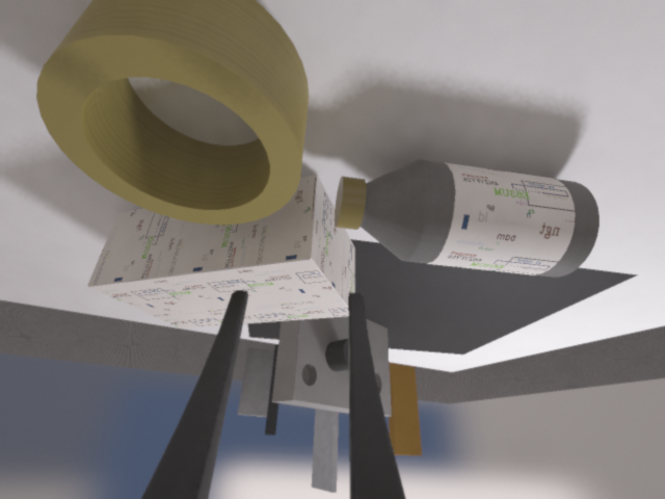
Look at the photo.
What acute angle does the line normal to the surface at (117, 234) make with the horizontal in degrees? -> 0
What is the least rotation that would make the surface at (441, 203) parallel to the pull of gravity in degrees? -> 27
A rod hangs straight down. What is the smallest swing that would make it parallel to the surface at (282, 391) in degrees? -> 0
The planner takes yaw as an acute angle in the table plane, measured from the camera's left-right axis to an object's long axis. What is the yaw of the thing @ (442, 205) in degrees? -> 9
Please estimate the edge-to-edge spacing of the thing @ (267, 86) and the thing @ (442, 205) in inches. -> 1.1
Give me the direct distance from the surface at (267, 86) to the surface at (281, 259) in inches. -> 3.9
